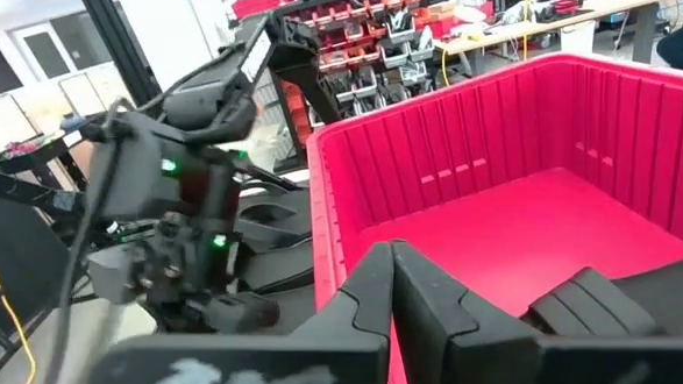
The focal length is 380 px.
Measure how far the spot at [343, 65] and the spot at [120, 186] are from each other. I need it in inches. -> Somewhere around 85.1 in.
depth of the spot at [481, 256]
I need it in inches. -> Looks like 20.9 in.
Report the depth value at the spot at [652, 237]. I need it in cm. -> The depth is 45.5 cm.
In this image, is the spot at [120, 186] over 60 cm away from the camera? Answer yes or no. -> no
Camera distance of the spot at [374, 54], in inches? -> I'd estimate 89.0 in.
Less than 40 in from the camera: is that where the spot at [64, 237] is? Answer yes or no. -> no
